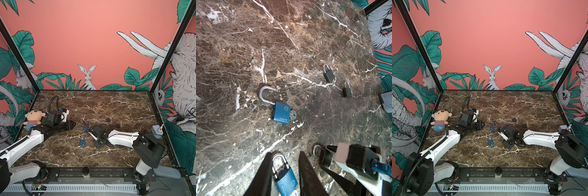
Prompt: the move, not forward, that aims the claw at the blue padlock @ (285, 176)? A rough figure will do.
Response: right 4 millimeters; down 129 millimeters

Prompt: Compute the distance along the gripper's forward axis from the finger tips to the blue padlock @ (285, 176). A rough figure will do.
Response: 56 millimeters

